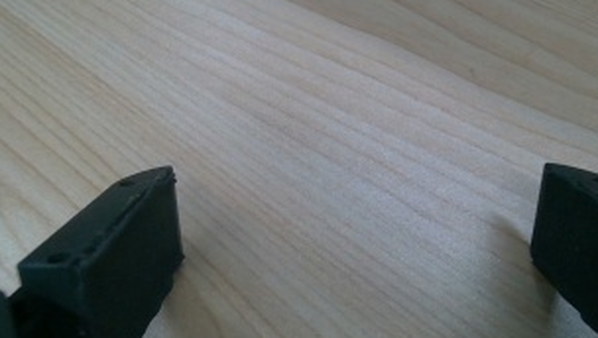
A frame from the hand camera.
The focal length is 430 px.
Question: Give the range difference of the surface at (366, 50) relative to the surface at (272, 295). Reply in plain English.
Answer: By about 31 millimetres.

Question: What's the distance to the surface at (168, 140) from the camera position? Reply in plain English.
Answer: Estimated at 117 millimetres.

Question: Roughly how far is the surface at (327, 246) from the surface at (292, 112) in the actual scene? Reply in plain English.
Answer: About 39 millimetres.

Question: Let me know whether the surface at (256, 207) is farther from the camera than 40 millimetres. Reply YES or NO.
Answer: YES.

Question: Please report the distance between the lens and the surface at (292, 112). Reply in plain English.
Answer: Estimated at 119 millimetres.

Question: So how far away from us is the surface at (122, 28) in this picture? Reply in plain English.
Answer: I'd estimate 136 millimetres.

